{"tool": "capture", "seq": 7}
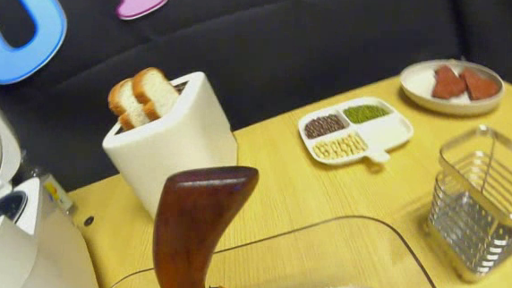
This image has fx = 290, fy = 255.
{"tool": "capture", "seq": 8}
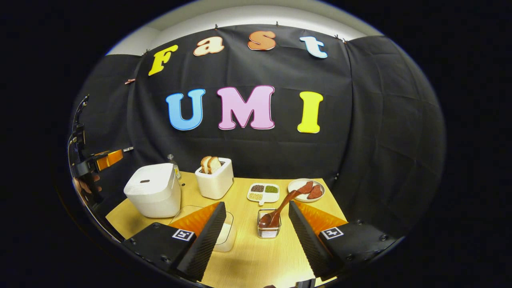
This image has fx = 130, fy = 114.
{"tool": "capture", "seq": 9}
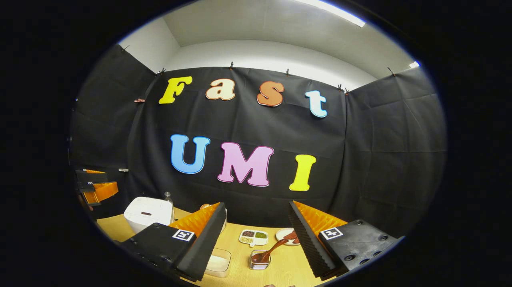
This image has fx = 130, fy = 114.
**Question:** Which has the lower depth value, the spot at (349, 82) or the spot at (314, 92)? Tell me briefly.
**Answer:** The spot at (314, 92), it seems.

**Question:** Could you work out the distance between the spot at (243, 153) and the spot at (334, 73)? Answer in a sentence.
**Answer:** They're about 160.0 centimetres apart.

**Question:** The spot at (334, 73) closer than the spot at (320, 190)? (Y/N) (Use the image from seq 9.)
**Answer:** N

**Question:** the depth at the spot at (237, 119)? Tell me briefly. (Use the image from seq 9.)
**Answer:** Depth: 88.1 centimetres.

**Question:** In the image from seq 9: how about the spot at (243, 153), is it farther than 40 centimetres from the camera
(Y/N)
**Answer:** Y

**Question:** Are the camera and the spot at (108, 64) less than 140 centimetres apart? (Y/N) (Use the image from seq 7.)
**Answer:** Y

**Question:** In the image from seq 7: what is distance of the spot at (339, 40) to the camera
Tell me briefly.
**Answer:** Approximately 61.8 centimetres.

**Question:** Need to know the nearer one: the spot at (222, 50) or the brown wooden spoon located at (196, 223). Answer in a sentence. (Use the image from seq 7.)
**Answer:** The brown wooden spoon located at (196, 223) is closer to the camera.

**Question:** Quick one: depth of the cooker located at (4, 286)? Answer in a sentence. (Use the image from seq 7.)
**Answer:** It's 12.3 centimetres away.

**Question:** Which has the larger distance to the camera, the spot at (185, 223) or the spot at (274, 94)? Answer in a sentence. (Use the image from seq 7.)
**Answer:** It's the spot at (274, 94).

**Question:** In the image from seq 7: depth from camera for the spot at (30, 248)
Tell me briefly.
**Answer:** Depth: 16.3 centimetres.

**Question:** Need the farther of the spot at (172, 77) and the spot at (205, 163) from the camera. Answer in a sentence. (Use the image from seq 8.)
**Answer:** I think the spot at (172, 77).

